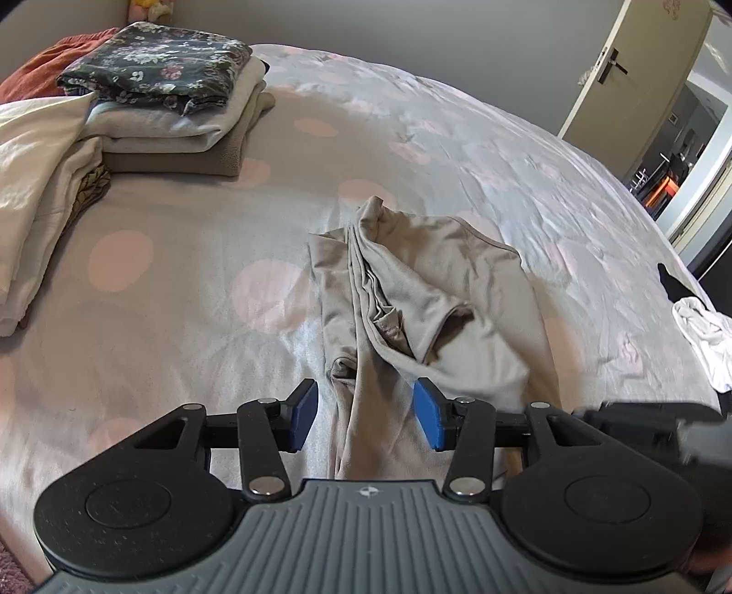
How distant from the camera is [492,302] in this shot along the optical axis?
0.297 metres

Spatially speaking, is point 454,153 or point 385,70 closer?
point 454,153

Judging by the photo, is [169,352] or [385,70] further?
[385,70]

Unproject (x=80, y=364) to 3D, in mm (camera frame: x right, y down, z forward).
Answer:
(-210, 44, 180)

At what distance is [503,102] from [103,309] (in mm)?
2066

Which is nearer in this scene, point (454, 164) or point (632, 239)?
point (454, 164)

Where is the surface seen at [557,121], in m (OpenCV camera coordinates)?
(1.141, -1.102, 1.600)

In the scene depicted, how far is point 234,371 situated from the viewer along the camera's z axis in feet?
0.723

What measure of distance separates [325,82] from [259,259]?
0.600 m

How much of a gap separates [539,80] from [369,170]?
178.8cm

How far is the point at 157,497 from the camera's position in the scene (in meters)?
0.049

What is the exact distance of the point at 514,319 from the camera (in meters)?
0.286

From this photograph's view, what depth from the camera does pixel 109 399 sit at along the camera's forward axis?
0.578 ft

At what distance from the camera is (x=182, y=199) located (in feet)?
1.008

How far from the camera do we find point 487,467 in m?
0.065

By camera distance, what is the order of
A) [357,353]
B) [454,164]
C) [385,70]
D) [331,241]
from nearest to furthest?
[357,353] → [331,241] → [454,164] → [385,70]

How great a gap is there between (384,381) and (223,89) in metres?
0.324

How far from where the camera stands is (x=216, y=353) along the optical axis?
0.736 feet

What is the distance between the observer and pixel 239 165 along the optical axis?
0.341 meters

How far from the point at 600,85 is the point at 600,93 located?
5.3cm

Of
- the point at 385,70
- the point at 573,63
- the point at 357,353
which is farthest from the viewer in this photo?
the point at 573,63

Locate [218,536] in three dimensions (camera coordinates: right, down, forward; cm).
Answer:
(-2.5, 3.9, 4.4)

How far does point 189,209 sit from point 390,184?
9.77 inches
